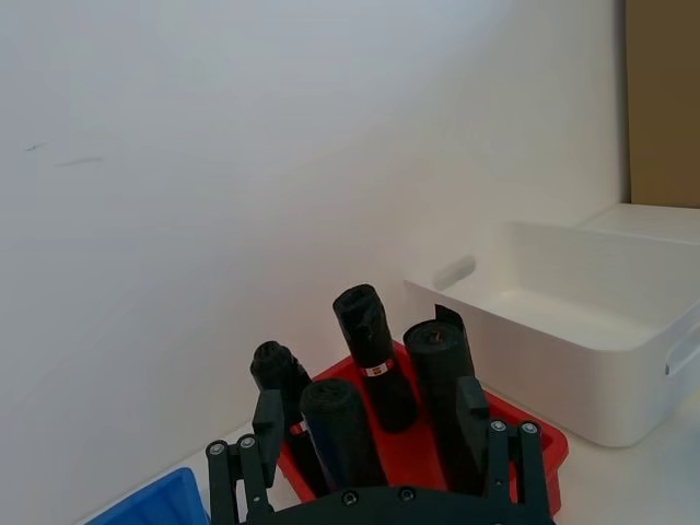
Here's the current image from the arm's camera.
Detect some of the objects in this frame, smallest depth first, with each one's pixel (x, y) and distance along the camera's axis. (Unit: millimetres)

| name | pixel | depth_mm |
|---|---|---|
| black plastic bag roll | [334, 412] | 271 |
| black plastic bag roll | [438, 349] | 299 |
| black plastic bag roll | [272, 366] | 351 |
| black plastic bag roll | [360, 312] | 391 |
| red plastic bin | [409, 457] | 423 |
| white plastic bin | [596, 334] | 509 |
| brown cardboard box | [663, 36] | 696 |

